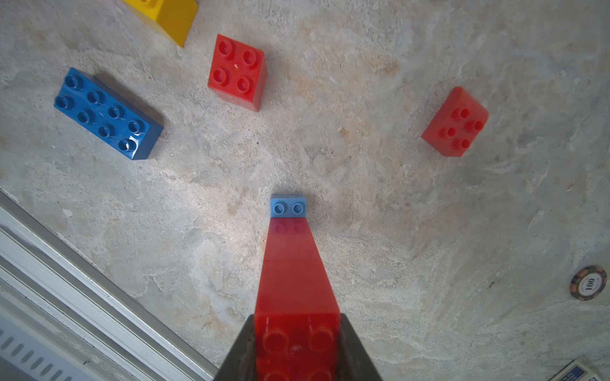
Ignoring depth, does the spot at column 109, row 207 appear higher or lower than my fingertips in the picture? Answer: higher
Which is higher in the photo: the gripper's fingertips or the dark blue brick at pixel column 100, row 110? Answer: the dark blue brick at pixel column 100, row 110
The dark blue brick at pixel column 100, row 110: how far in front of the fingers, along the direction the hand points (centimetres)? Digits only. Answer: 10.1
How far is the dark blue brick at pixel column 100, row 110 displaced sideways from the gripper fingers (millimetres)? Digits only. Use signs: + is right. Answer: -143
